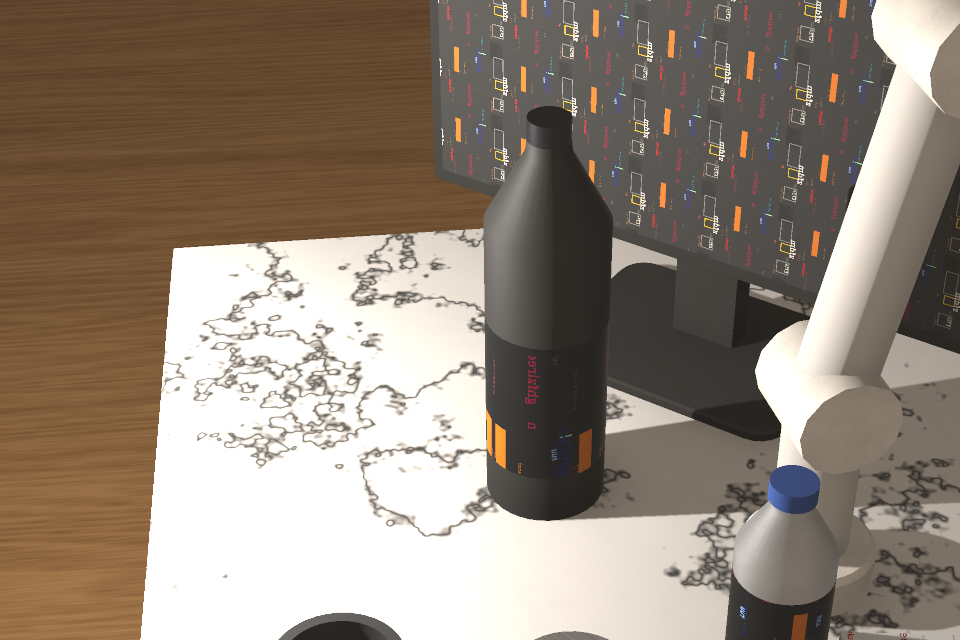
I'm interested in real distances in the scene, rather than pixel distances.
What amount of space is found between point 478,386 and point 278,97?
180.6cm

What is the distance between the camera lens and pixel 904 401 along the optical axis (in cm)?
138.0

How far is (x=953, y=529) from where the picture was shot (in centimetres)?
125.5

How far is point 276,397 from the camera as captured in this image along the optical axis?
139.5cm

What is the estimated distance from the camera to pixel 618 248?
157.0cm

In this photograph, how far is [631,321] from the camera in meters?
1.46

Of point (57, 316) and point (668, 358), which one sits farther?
point (57, 316)

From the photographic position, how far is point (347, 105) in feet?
10.12

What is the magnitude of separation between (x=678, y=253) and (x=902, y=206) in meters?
0.38

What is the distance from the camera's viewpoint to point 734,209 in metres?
1.34

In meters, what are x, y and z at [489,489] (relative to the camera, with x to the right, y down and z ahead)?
(0.007, 0.127, 1.293)

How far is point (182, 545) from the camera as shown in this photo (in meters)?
1.25

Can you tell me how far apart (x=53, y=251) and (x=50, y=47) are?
73.7cm

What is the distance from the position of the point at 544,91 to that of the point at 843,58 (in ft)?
0.88

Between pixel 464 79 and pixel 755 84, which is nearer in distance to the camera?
pixel 755 84

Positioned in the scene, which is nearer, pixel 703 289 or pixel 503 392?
pixel 503 392

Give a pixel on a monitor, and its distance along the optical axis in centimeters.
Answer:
(691, 167), 134.4 centimeters

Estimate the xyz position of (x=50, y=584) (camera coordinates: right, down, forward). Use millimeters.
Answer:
(-519, 320, 2088)
